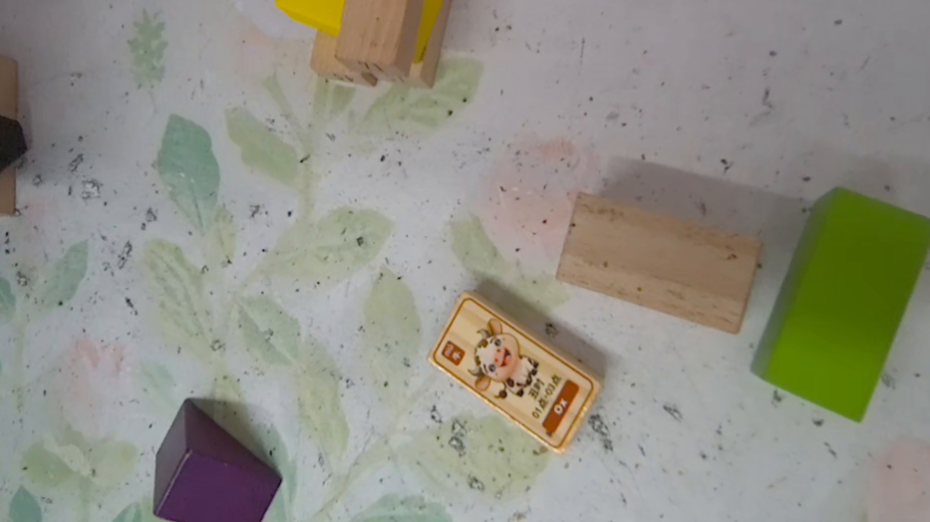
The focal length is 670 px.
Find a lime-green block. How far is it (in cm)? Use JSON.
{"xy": [868, 241], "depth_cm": 20.0}
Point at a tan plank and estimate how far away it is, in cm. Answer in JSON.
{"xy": [675, 266], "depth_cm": 21.5}
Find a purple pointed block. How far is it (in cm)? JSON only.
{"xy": [216, 486], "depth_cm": 26.8}
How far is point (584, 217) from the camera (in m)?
0.23
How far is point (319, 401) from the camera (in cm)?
27.9
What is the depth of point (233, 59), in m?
0.30
